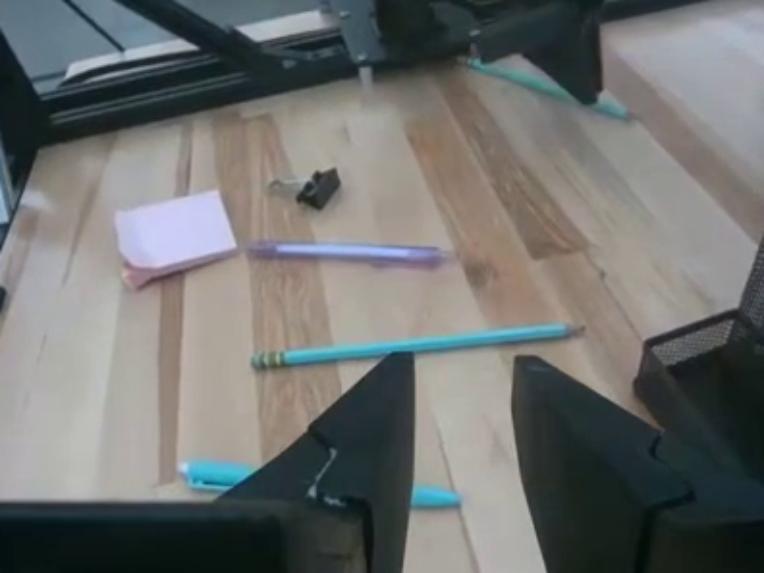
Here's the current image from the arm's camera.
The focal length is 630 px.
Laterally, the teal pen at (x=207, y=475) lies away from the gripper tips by 10.7 cm left.
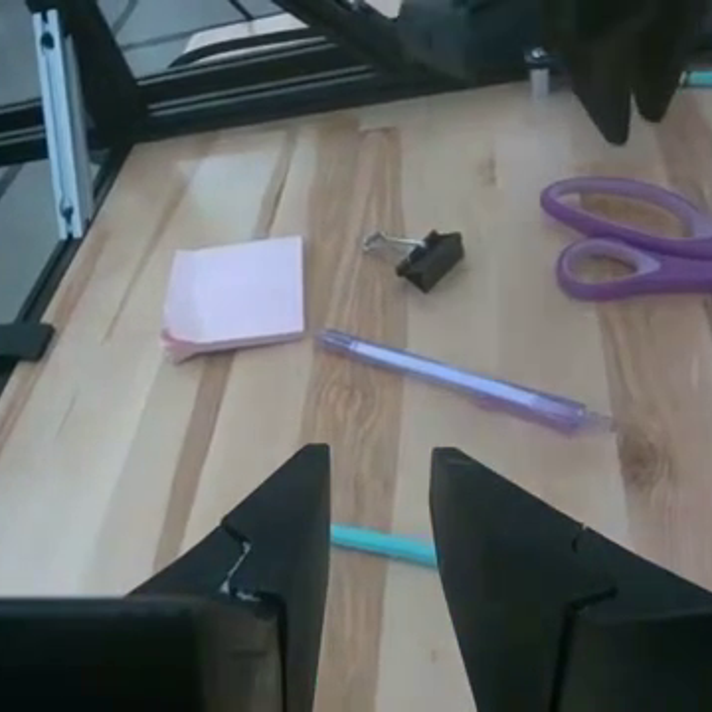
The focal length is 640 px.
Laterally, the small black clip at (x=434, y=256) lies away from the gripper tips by 4.7 cm right.
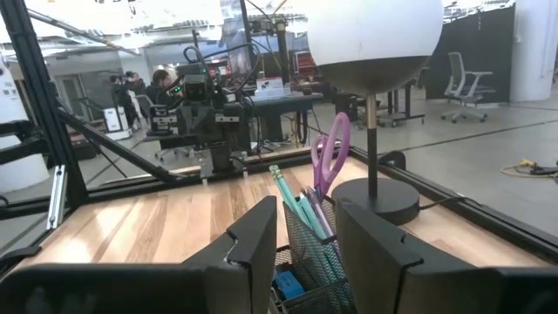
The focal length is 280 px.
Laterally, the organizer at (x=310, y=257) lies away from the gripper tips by 2.2 cm right.
